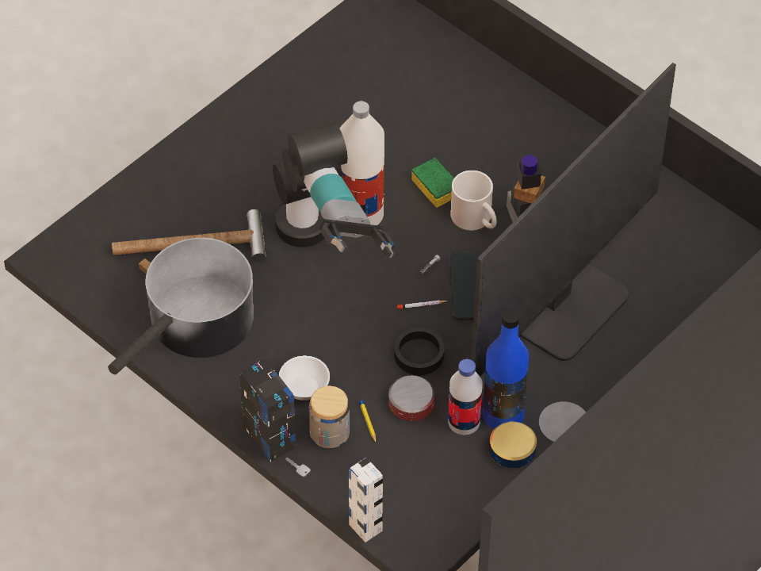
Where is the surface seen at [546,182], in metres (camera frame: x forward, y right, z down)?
(4.962, 0.329, -0.204)

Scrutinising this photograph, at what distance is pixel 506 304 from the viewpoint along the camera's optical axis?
14.758 feet

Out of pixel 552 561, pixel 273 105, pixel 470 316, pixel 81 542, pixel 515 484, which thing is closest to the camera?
pixel 515 484

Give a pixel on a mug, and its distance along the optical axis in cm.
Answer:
[472,201], 481.9 cm

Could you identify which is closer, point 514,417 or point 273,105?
point 514,417

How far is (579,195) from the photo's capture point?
4.513m

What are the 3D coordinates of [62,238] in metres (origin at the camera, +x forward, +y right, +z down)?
(4.870, -0.619, -0.092)

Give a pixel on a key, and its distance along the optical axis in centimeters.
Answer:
(300, 469), 454.0 centimeters

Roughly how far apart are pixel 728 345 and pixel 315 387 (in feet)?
2.546

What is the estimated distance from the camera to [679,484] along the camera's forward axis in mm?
4655

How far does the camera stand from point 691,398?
4.420 meters

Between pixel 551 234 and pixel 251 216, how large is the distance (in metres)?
0.673

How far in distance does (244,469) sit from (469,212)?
1.058 metres

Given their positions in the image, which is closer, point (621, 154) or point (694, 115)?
point (621, 154)

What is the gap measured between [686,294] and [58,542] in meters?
1.566

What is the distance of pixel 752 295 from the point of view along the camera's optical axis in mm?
4356

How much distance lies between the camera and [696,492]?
476.6 centimetres

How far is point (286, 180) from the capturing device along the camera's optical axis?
15.500ft

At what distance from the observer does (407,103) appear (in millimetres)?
5089
